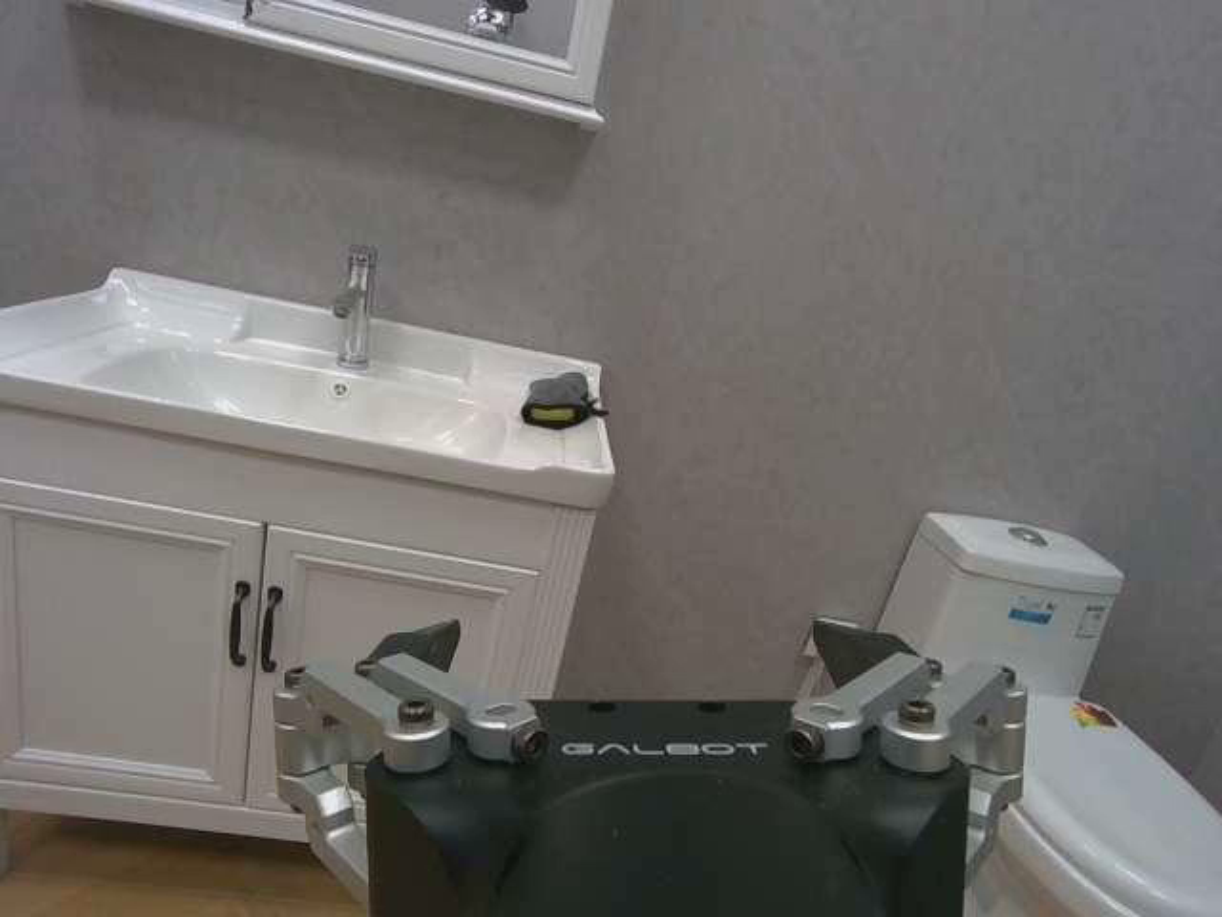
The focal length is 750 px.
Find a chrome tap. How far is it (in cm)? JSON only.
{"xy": [354, 304], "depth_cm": 113.8}
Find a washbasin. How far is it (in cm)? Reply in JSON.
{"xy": [167, 354], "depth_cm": 107.6}
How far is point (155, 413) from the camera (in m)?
0.806
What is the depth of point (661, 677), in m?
1.517
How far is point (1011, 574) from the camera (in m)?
1.265
